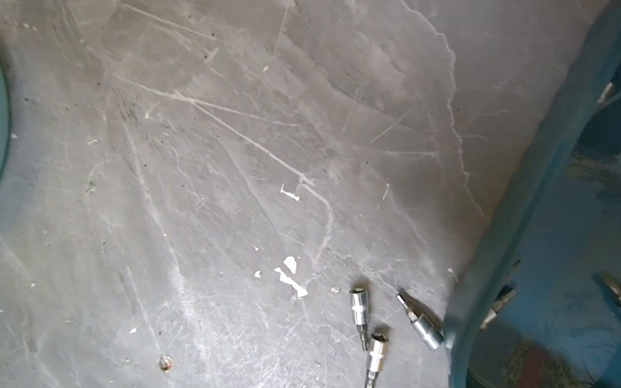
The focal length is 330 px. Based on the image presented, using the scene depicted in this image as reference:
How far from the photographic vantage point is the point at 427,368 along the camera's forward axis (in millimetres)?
182

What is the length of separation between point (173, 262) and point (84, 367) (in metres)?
0.093

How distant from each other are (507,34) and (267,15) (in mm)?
135

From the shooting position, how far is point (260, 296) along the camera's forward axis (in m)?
0.198

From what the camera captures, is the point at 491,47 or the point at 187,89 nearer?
the point at 491,47

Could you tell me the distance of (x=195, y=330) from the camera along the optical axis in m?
0.203

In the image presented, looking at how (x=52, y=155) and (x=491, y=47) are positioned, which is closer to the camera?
(x=491, y=47)

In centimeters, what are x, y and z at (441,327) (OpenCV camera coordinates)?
(7.7, 7.3, 18.2)

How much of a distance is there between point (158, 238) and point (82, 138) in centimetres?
7.6

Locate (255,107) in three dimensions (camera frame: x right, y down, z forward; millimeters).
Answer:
(-32, -47, 202)

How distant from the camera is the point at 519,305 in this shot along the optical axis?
173 mm

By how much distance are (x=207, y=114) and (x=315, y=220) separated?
0.294 feet

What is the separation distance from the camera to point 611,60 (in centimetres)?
11.4

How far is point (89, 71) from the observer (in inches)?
8.58

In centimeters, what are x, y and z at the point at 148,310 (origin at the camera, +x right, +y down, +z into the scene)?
(-10.4, 7.1, 20.8)

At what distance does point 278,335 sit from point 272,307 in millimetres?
17

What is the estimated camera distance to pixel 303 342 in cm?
19.3

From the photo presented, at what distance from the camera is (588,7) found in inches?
7.01

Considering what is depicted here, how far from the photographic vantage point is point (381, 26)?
0.193 m

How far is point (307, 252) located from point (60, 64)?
0.191 m
